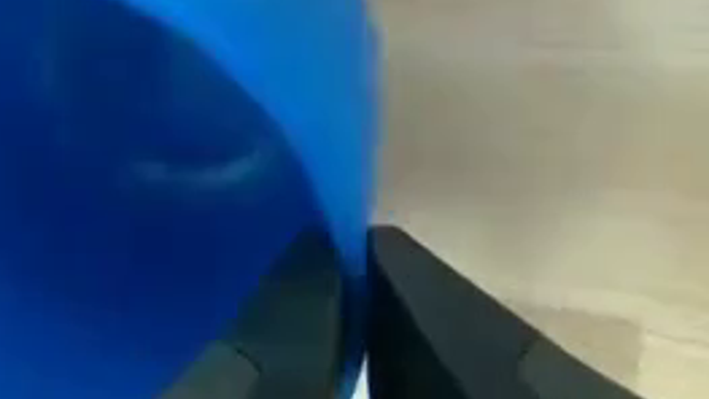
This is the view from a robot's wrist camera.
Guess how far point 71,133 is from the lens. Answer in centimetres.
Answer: 15.4 centimetres
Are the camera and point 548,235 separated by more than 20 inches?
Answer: nope
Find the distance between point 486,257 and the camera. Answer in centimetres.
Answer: 19.7 centimetres
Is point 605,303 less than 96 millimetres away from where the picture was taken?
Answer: nope
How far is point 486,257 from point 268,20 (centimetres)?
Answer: 11.4 centimetres
